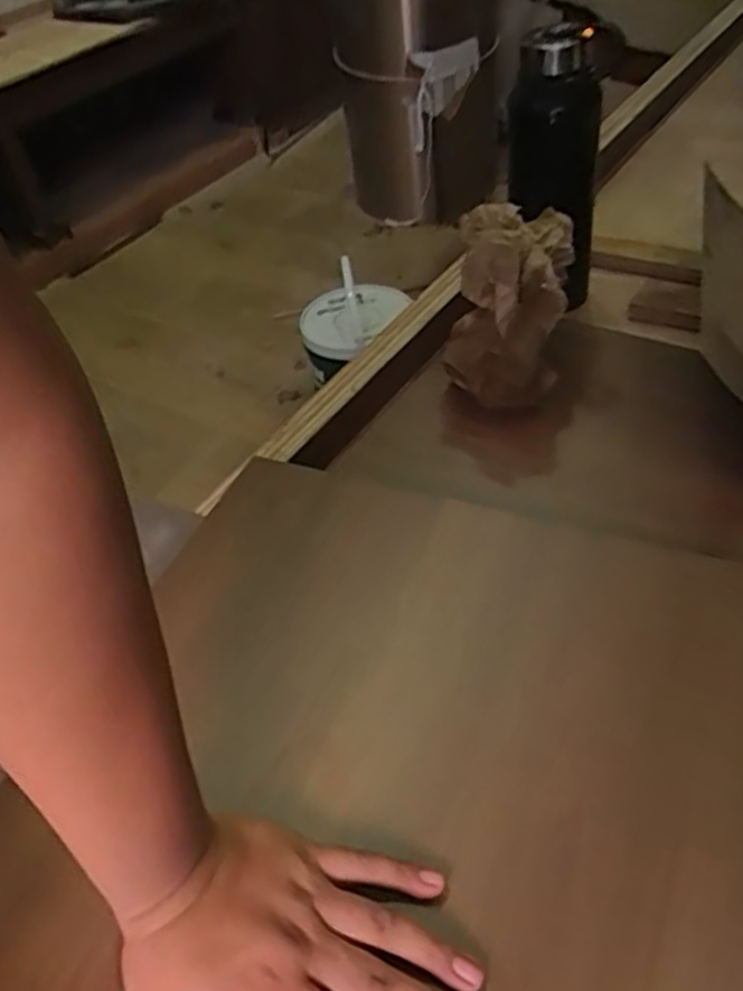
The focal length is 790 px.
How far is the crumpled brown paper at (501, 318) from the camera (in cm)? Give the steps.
Edges: (516, 207), (490, 408)
True size ~ 18.0 cm
Size in pixels = sqrt((516 - 490)**2 + (408 - 207)**2) = 203 px
Depth = focal length * true size / size in pixels = 790 * 18.0 / 203 = 70.0 cm
